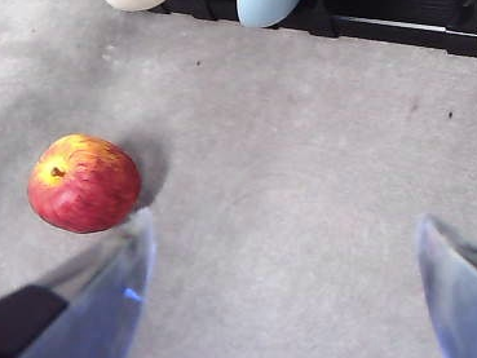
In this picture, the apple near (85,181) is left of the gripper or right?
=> left
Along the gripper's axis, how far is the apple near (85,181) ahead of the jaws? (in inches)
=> 10.1 inches
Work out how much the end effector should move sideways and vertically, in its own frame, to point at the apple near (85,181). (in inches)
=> left: 5.6 inches, down: 4.7 inches
